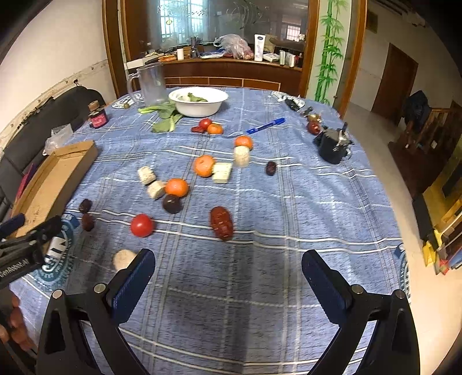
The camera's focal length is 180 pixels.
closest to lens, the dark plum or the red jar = the dark plum
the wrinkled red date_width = 3 centimeters
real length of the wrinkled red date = 4 centimeters
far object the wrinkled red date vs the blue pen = the blue pen
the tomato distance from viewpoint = 20 centimeters
